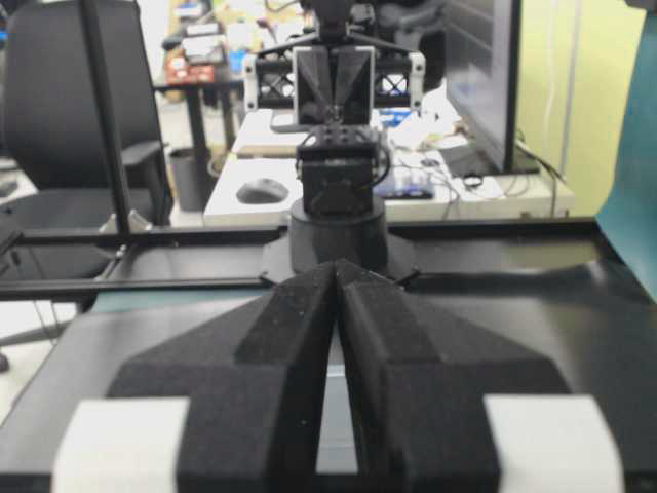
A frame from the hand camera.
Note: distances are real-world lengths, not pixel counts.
[request] How much is the distance from the spot at pixel (133, 156) to the spot at pixel (399, 450)? A rough figure will do. Write numbers in words.
[reply] Fifty-six inches
[request] How much is the distance from the spot at pixel (431, 197) to the spot at pixel (364, 292)? A rough figure will do. Write numbers in words.
[reply] Forty-three inches
[request] How much is the distance from the spot at pixel (194, 412) to the spot at pixel (74, 330)? A rough figure will do. Write numbers in words.
[reply] Twenty-seven inches
[request] From this vantage point, how far off is the spot at pixel (133, 156)? A rough figure will do. Write numbers in words.
[reply] Fifty-six inches
[request] checking depth order, the spot at pixel (545, 187) or the spot at pixel (194, 412) nearer the camera?
[reply] The spot at pixel (194, 412)
[request] Give me the range from the camera to the spot at pixel (364, 292). A rough figure will do. Write numbers in words.
[reply] Five inches
[request] What depth would a depth sensor at the camera report for the spot at pixel (431, 197)? A rough figure will do. Write numbers in words.
[reply] Forty-seven inches
[request] How far back from the lens is the spot at pixel (74, 330)? A rough figure will do. Write numbers in words.
[reply] Twenty-eight inches
